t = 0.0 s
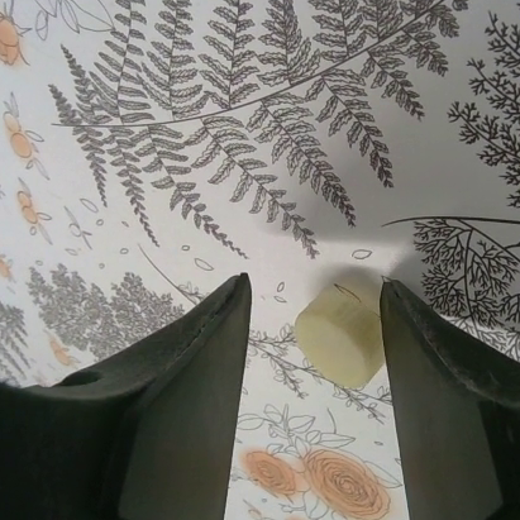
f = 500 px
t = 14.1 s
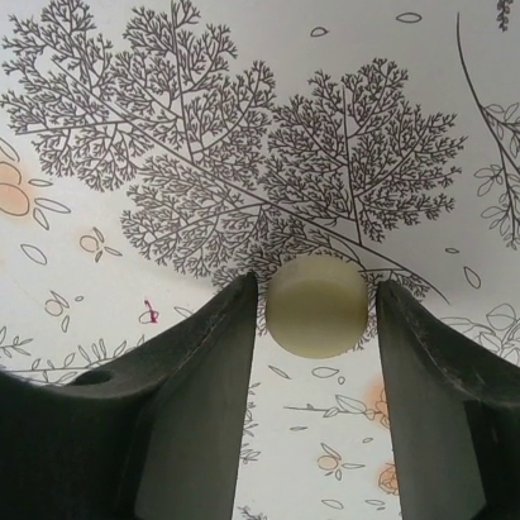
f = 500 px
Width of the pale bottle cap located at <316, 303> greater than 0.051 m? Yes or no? No.
